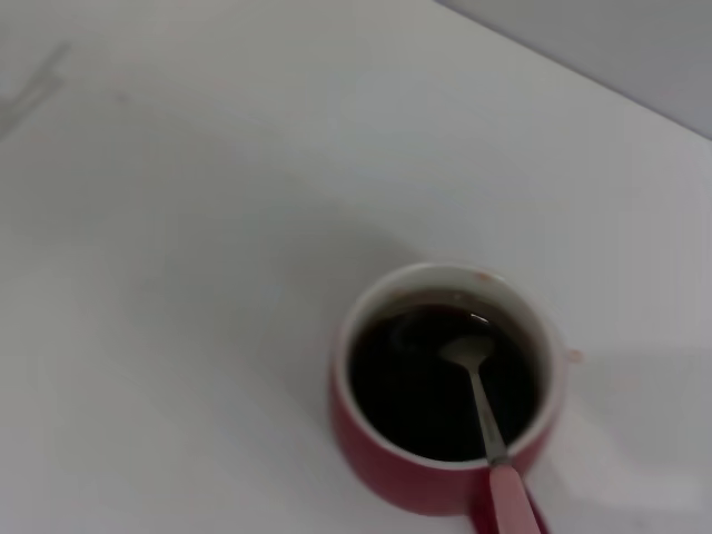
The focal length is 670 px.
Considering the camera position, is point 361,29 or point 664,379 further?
point 361,29

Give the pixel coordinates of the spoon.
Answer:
(482, 407)

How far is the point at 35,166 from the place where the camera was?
14.89 inches

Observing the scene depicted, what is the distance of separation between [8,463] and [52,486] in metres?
0.025

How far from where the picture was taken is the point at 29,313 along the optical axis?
0.339 meters

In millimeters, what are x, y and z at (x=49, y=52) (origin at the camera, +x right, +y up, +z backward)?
(-192, 132, -415)

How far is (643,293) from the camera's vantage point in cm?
33.9

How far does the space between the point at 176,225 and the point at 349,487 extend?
0.538 feet

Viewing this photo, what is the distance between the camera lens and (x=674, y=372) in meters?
0.321

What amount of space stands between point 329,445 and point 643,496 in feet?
0.455

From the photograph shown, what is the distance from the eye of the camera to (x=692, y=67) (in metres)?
0.348

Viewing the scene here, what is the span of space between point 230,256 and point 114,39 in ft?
0.567

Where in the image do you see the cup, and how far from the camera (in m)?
(377, 473), 0.250 m

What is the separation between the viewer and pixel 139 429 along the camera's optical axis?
0.313 meters

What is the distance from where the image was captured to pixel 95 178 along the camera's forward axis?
0.374 m

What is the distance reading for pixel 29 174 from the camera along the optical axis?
1.234 feet

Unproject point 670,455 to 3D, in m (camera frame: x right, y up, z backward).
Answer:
(0.137, -0.083, -0.304)
